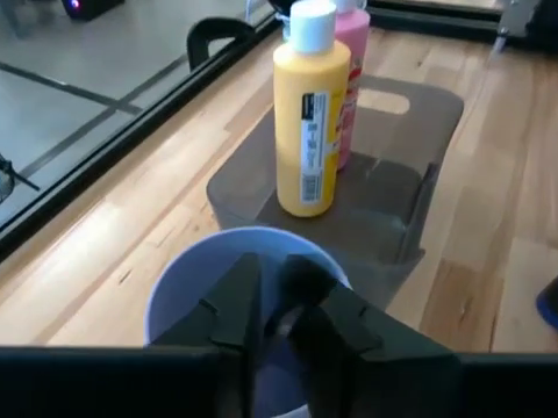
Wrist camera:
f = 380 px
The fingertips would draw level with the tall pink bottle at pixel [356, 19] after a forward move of 20.2 cm.
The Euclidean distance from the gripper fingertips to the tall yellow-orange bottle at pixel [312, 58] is 16.9 cm.
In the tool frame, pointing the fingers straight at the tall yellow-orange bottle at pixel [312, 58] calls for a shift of 3.5 cm right and 6.6 cm up.
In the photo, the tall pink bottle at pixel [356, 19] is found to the right of the gripper.
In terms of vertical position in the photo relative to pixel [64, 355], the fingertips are further up.
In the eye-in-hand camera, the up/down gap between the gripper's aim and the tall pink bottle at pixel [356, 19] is 9.4 cm up.
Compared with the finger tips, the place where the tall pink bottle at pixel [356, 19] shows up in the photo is higher.
